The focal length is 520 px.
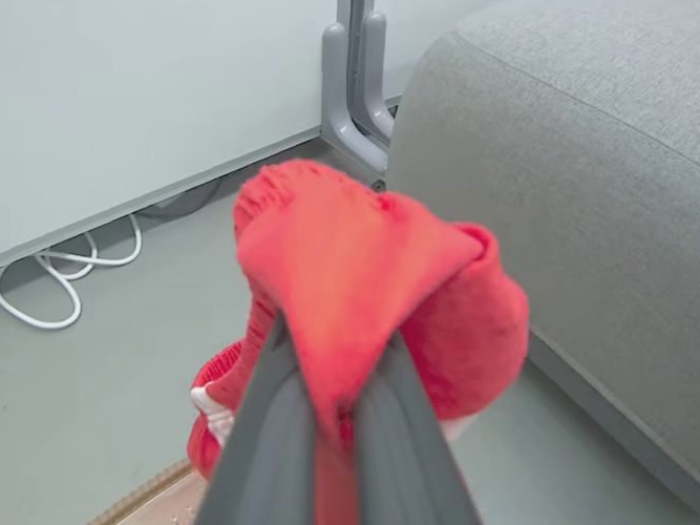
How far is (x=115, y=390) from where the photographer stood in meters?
0.59

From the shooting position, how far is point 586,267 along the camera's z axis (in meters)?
0.43

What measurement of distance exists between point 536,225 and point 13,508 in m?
0.57

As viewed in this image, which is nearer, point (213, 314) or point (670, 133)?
point (670, 133)

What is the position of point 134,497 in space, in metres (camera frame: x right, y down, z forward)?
(-0.149, 0.163, 0.361)

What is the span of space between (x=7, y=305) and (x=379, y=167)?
0.54 metres

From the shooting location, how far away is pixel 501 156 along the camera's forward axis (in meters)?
0.46

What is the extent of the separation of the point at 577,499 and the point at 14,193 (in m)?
0.69

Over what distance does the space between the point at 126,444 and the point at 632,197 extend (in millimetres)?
534

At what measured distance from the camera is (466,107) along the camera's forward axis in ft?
1.57

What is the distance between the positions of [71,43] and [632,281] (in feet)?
1.90

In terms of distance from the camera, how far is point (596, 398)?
0.49m

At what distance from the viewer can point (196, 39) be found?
1.966ft

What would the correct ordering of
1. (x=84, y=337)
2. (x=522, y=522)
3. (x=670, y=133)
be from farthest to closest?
(x=84, y=337) → (x=522, y=522) → (x=670, y=133)

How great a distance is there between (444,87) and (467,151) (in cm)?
7.1

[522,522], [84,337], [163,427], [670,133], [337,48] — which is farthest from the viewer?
[337,48]

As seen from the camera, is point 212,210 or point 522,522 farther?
point 212,210

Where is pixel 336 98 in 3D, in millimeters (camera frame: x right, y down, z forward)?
(-21, -262, 798)

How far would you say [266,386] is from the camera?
73 millimetres

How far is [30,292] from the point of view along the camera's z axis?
0.67 metres

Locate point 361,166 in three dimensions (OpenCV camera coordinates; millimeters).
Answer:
(20, -162, 850)

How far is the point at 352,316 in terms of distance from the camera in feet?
0.26

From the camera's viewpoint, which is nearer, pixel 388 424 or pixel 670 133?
pixel 388 424
